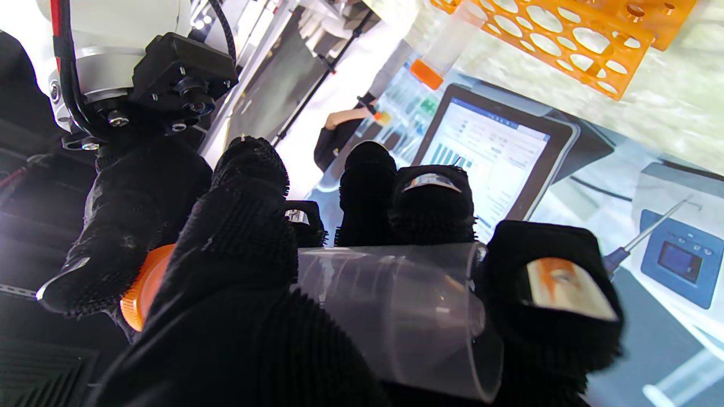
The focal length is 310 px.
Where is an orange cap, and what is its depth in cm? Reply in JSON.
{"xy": [423, 72], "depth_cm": 28.7}
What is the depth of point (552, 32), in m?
0.224
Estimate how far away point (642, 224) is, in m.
0.507
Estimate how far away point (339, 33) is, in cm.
155.3
